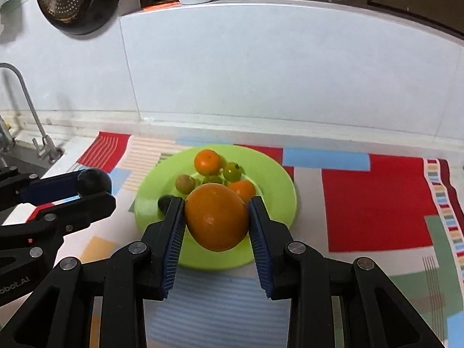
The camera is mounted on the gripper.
If the robot grabbed the orange at (216,214) when it meant to grab the faucet at (47,148), did it err to the right or left?
=> right
Suppose the orange at (216,214) leans over sideways onto the faucet at (47,148). Which side of the orange at (216,214) should be propped, left or right, camera's view?
=> left
Would the faucet at (47,148) need a longer hook than the orange at (216,214) to pull it in to the camera?
=> yes
